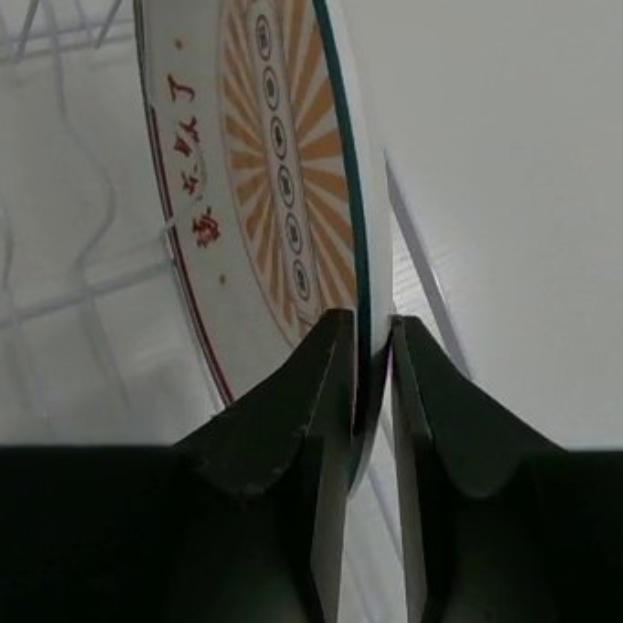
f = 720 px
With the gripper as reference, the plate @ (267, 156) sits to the left.
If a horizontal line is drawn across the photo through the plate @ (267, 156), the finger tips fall below it.
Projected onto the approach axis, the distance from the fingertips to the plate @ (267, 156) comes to 6.4 centimetres.
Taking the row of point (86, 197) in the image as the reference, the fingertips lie below it.
